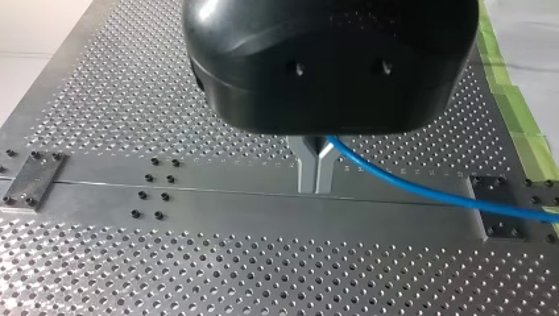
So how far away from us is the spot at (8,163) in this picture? 571 mm.
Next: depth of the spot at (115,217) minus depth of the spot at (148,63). -210 mm.
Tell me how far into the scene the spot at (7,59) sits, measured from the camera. 751 mm.
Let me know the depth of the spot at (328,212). 526 mm.
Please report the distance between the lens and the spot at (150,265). 475 mm.
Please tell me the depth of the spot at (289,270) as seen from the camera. 473 mm.
